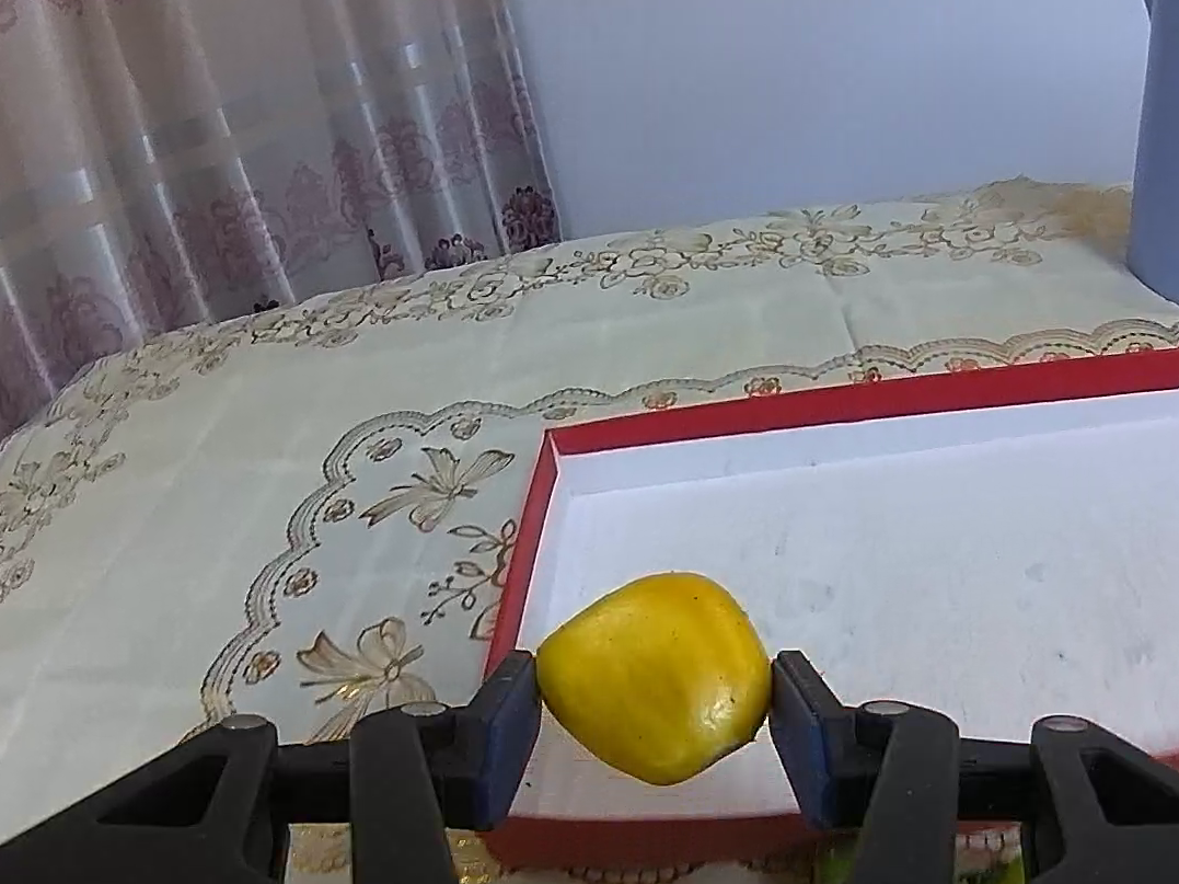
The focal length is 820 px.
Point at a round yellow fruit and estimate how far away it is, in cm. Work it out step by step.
Pixel: (658, 676)
Edges: (570, 733), (750, 623)
Span in pixels = √((750 - 570)² + (733 - 623)²) = 211 px
True span ≈ 3.9 cm
Distance = focal length · true span / span in pixels = 820 · 3.9 / 211 = 15.2 cm
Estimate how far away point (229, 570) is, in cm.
36.6
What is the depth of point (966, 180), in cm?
112.4
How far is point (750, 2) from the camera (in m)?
1.06
